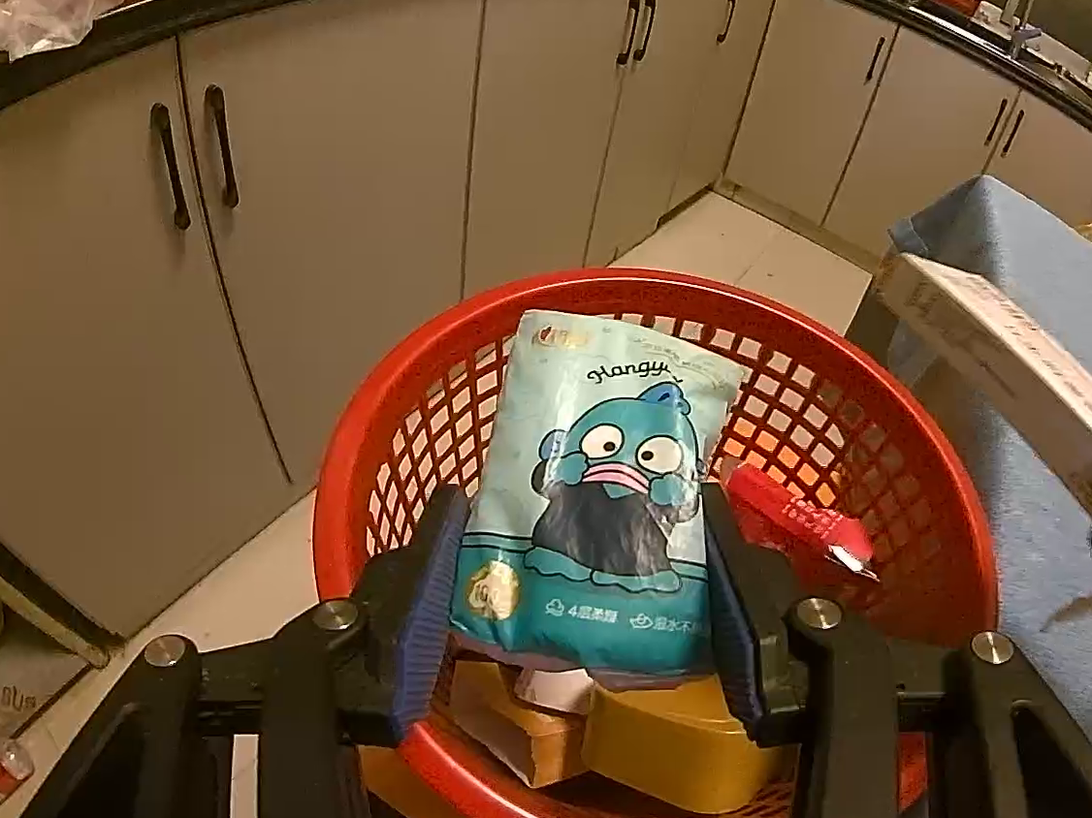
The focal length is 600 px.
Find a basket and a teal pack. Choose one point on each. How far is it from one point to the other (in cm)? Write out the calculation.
Basket: pixel (821, 419), depth ≈ 23.1 cm
Teal pack: pixel (584, 541), depth ≈ 9.6 cm
Offset in the image plane ≈ 10.0 cm
Depth offset = 23.1 - 9.6 = 13.5 cm
Total distance = sqrt(offset in the image plane^2 + depth offset^2) = sqrt(10.0^2 + 13.5^2) = 16.8 cm
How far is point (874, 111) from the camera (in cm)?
140.6
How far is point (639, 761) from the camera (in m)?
0.15
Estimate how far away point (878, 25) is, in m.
1.27
